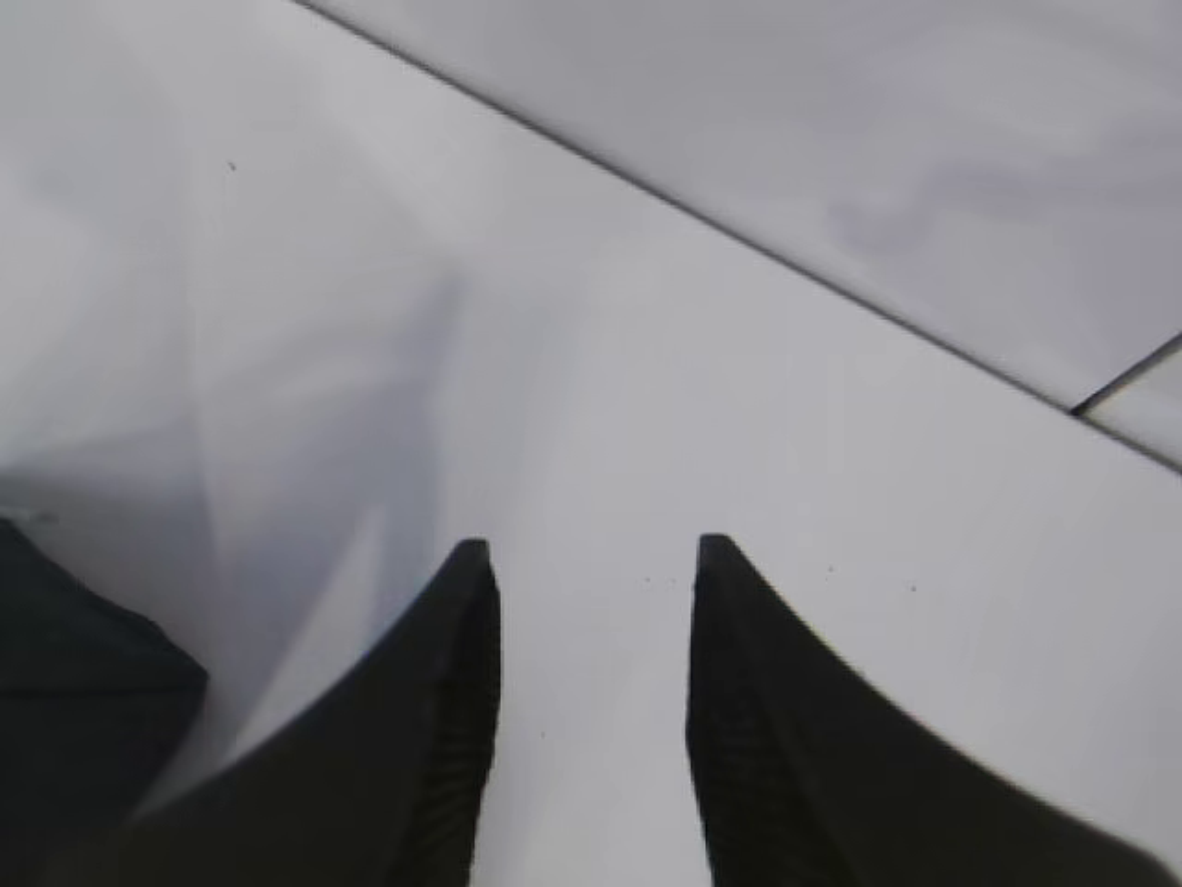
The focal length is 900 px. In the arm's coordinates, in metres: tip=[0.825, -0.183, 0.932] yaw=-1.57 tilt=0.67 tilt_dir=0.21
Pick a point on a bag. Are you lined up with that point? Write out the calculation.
Bag: at (84, 712)
Spot straight below the gripper: (663, 610)
Error right in the picture ≈ -0.147 m
Error up in the picture ≈ -0.024 m
Picture right, in the arm's axes = (cos(yaw), sin(yaw)) = (cos(-1.57), sin(-1.57)) = (0.001, -1.000)
Picture up, in the arm's axes = (-sin(yaw), cos(yaw)) = (1.000, 0.001)
Move = error right × picture right + error up × picture up = -0.147 × (0.001, -1.000) + (-0.024) × (1.000, 0.001) = (-0.024, 0.147) m
New position = tip + move = (0.825, -0.183) + (-0.024, 0.147) = (0.801, -0.036) m
Length of the move = √((-0.024)² + 0.147²) = 0.149 m
Lined up (within 0.02 m)? 0.149 ≥ 0.02, so no
